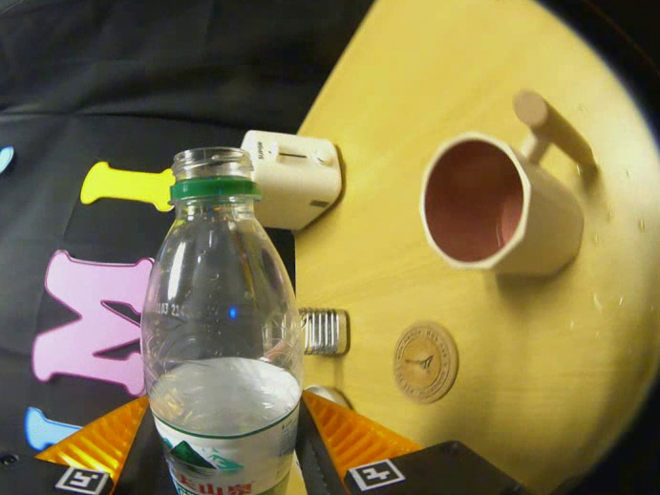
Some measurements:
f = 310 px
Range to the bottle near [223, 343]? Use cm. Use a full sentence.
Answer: The camera is separated from the bottle near [223, 343] by 8.9 centimetres.
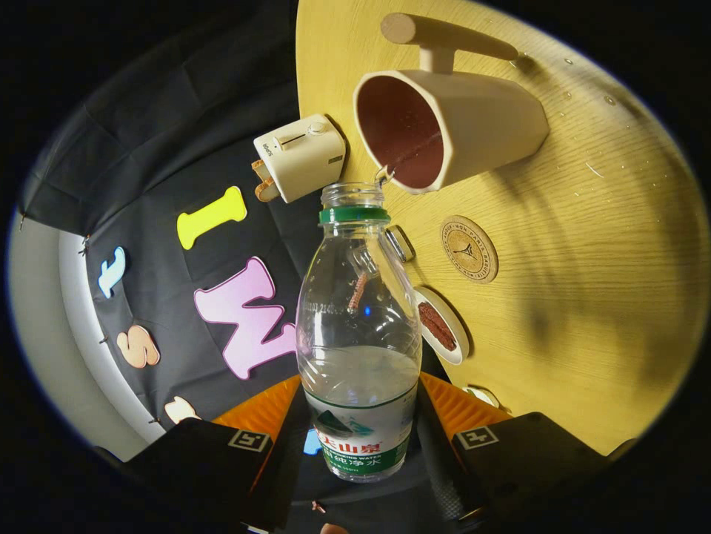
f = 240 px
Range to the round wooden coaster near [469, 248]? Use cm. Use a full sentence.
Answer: The camera is separated from the round wooden coaster near [469, 248] by 27.1 centimetres.
